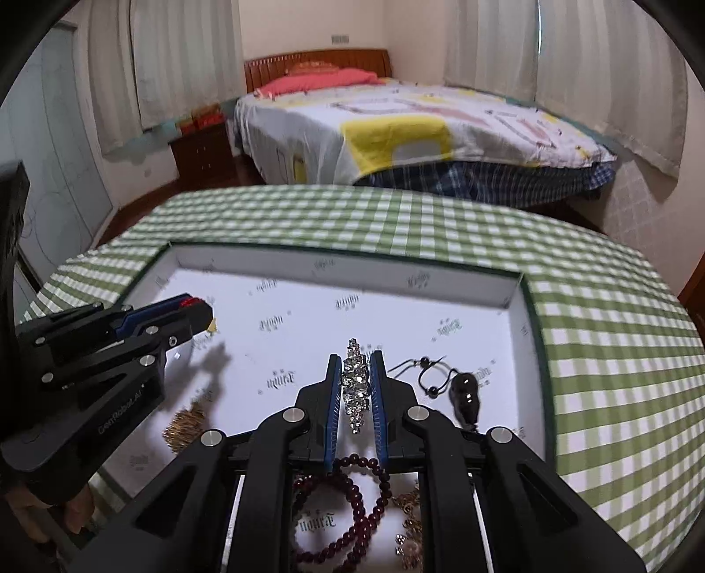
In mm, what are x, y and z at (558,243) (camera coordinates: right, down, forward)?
(267, -68, 279)

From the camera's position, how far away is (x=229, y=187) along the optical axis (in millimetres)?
1692

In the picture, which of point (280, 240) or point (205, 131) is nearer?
point (280, 240)

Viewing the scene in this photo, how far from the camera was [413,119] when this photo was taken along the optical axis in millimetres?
407

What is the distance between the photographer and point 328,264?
0.207m

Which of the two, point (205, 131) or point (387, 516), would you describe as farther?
point (205, 131)

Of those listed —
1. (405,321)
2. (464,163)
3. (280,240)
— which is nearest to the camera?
(405,321)

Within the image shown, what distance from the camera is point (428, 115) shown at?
0.434 metres

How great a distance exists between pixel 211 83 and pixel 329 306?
2359mm

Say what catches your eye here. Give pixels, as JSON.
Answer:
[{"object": "dark red bead bracelet", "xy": [352, 498]}, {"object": "black pendant necklace", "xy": [460, 393]}]

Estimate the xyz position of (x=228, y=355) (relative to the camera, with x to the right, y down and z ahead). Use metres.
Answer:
(-0.091, 0.043, 0.176)

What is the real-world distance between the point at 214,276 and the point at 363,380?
0.641 feet

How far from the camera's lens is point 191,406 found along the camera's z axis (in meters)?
0.144

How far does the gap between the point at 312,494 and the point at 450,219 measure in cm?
31.8

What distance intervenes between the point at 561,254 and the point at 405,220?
0.205 metres

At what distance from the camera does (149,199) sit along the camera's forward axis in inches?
71.25

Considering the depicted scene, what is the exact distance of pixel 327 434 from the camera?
0.072 m

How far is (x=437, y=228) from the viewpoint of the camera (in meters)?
0.297
